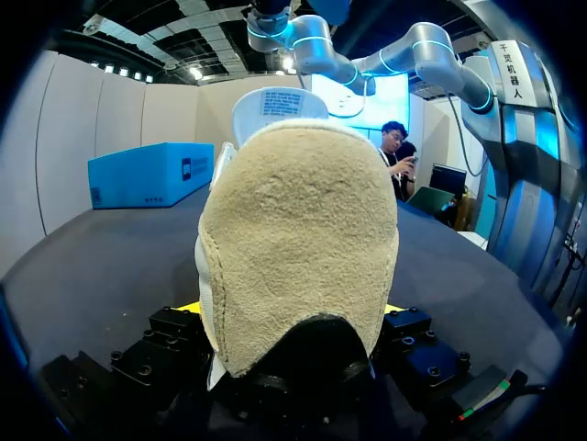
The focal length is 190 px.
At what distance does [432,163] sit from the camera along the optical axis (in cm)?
213.9

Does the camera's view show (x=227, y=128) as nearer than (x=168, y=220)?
No

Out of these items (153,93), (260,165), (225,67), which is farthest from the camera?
(225,67)

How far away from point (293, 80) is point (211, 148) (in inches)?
80.55

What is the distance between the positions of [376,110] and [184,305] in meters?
2.004

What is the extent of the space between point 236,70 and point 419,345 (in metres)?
6.091

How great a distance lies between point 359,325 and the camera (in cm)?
6.2

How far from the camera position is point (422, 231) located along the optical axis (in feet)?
1.037

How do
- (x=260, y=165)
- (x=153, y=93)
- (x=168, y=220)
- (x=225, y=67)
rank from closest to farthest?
1. (x=260, y=165)
2. (x=168, y=220)
3. (x=153, y=93)
4. (x=225, y=67)

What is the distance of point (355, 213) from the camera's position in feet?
0.206

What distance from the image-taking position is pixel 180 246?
219 mm

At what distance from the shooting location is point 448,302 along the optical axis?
0.455 ft

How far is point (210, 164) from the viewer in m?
0.634

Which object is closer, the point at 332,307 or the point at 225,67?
the point at 332,307

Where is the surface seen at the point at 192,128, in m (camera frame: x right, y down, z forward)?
(-1.390, -1.348, 2.205)

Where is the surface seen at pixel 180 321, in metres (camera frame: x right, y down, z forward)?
(-0.048, 0.041, 0.066)

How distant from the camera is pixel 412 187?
1.372m

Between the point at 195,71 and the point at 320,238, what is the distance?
6.328 m

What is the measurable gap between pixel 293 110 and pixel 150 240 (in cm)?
24.8

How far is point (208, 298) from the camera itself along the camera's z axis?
6.2 cm

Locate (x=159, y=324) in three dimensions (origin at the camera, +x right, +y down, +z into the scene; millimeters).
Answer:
(-58, 44, 62)

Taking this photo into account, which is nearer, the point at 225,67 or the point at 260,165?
the point at 260,165

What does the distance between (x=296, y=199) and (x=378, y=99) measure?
79.02 inches
